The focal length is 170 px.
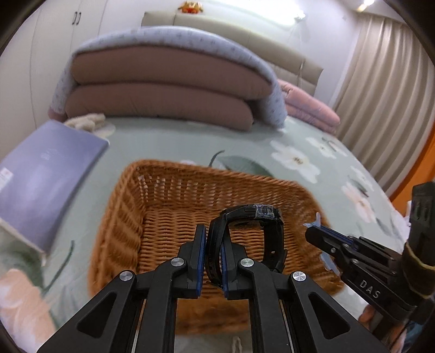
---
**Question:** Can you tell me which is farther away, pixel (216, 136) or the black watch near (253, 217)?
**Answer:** Farther: pixel (216, 136)

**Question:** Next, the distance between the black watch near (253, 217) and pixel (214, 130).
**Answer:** 41cm or so.

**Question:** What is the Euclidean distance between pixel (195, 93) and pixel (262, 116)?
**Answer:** That's roughly 31cm.

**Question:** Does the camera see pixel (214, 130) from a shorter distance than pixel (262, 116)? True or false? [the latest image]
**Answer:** True

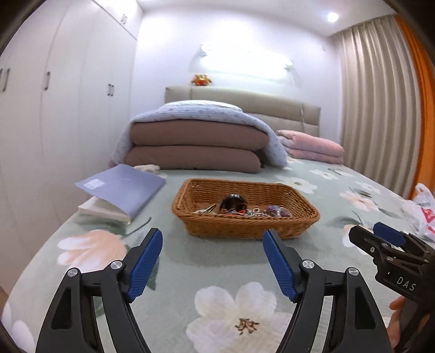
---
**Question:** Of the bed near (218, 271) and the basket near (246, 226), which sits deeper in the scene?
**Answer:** The basket is the farther one.

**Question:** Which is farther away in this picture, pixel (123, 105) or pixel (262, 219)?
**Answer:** Pixel (123, 105) is further away.

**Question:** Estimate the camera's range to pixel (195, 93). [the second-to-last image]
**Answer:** The camera is 42cm from pixel (195, 93).

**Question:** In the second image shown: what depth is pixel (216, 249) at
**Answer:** 28cm from the camera.

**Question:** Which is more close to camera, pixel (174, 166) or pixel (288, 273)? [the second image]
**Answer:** Pixel (288, 273), by the look of it.

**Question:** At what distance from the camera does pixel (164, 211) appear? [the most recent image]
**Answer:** Approximately 39cm.

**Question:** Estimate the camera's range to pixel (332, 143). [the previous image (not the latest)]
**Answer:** 93cm from the camera.

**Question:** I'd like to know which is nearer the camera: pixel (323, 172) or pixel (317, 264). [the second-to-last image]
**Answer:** Pixel (317, 264), by the look of it.

